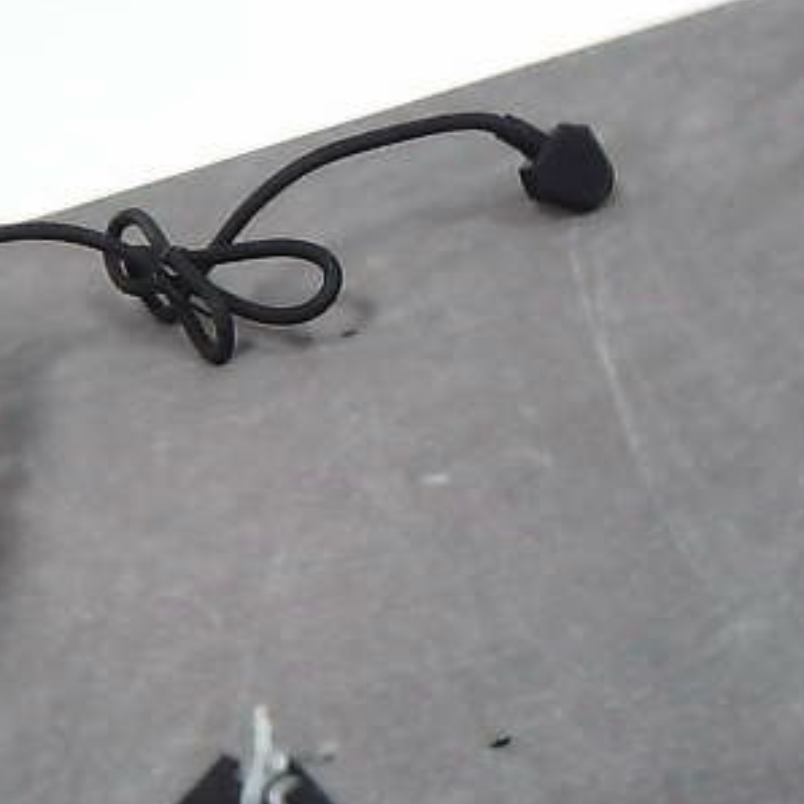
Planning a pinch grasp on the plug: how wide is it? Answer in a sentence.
Width-wise, the plug comes in at 37 mm.
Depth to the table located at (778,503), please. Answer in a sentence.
The image puts the table at a depth of 333 mm.
